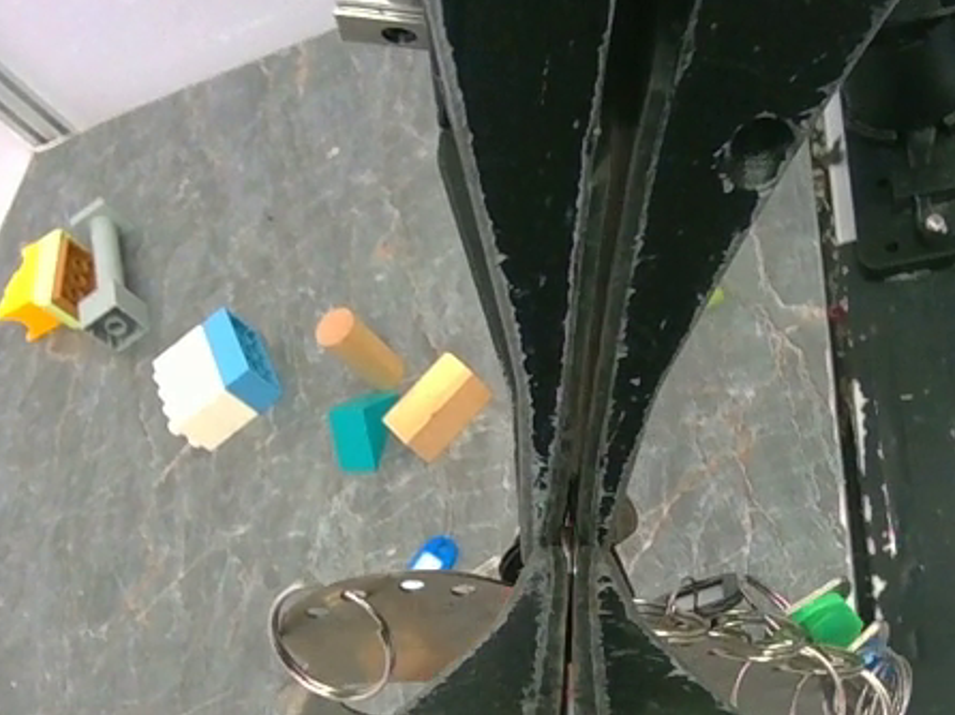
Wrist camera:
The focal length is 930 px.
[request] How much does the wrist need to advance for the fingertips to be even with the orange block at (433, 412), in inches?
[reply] 9.2 in
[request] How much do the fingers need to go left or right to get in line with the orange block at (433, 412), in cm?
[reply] 7.2 cm left
